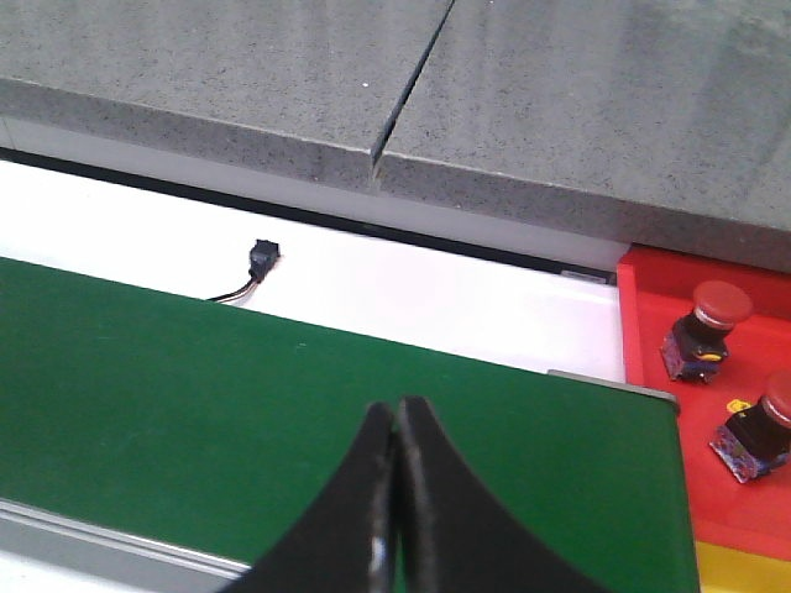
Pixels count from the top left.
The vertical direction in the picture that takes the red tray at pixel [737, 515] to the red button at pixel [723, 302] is up.
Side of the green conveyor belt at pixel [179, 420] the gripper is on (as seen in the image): right
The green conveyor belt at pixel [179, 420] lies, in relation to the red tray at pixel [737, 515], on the left side of it in the image.
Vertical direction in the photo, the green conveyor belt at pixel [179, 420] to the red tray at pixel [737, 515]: down.
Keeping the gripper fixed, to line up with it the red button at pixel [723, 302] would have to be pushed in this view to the left.
